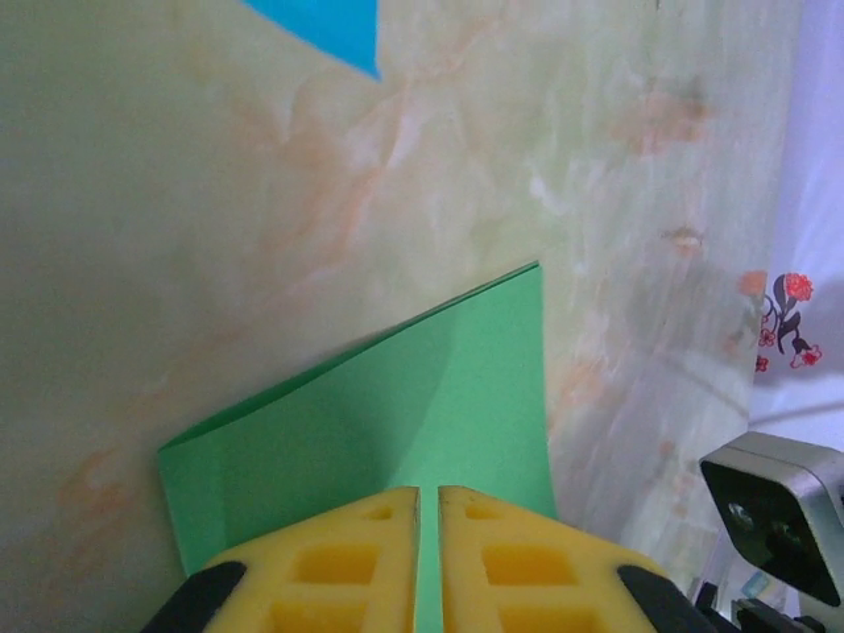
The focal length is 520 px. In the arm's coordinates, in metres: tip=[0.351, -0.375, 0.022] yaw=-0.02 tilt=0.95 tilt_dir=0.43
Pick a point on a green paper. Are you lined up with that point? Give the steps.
Green paper: at (435, 397)
Where the gripper would land, going straight down: (399, 467)
Error right in the image ~ 0.011 m
Error up in the image ~ 0.011 m
Image right, in the arm's axes = (cos(yaw), sin(yaw)) = (cos(-0.02), sin(-0.02)) = (1.000, -0.020)
Image up, in the arm's axes = (-sin(yaw), cos(yaw)) = (0.020, 1.000)
Move = error right * image right + error up * image up = 0.011 * (1.000, -0.020) + 0.011 * (0.020, 1.000) = (0.011, 0.011) m
New position = tip + move = (0.351, -0.375) + (0.011, 0.011) = (0.362, -0.364) m
Length of the move = sqrt(0.011**2 + 0.011**2) = 0.016 m
Lined up (within 0.02 m)? 0.016 < 0.02, so yes
